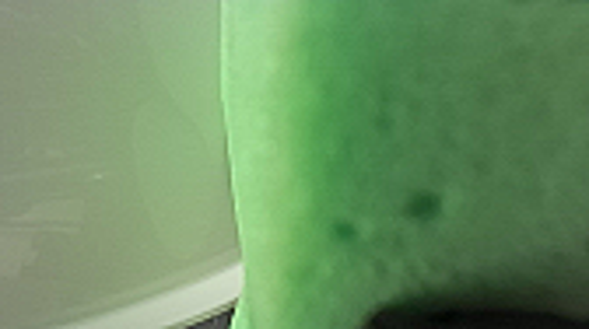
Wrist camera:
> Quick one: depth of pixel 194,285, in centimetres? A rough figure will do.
It's about 16cm away.
